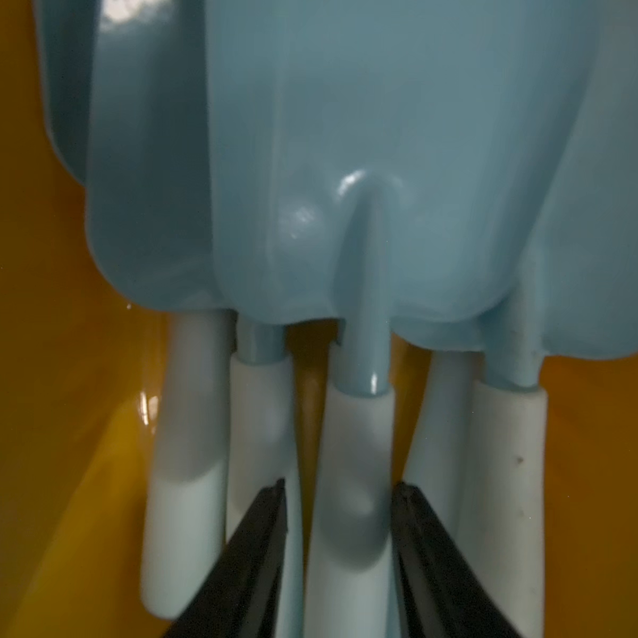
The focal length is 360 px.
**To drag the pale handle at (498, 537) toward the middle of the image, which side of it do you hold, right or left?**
Left

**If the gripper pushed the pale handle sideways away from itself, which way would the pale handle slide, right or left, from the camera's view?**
Right

